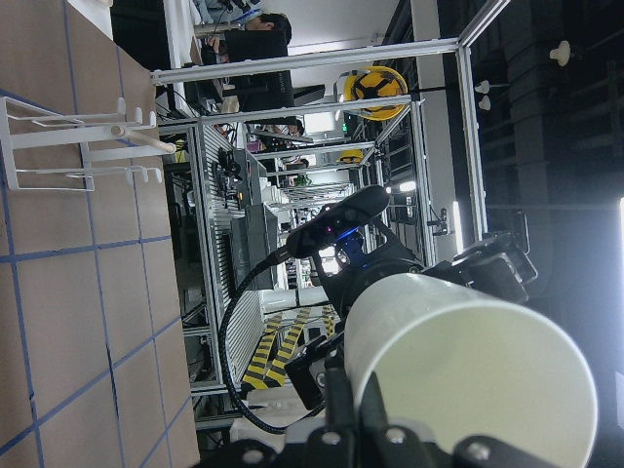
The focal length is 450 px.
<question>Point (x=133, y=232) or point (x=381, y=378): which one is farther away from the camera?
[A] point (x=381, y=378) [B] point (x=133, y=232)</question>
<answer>B</answer>
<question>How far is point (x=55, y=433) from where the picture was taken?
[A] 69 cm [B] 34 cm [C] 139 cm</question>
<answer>A</answer>
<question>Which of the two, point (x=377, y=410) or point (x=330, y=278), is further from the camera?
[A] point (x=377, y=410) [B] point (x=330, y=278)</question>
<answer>B</answer>
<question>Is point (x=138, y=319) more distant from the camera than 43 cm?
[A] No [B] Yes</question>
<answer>B</answer>
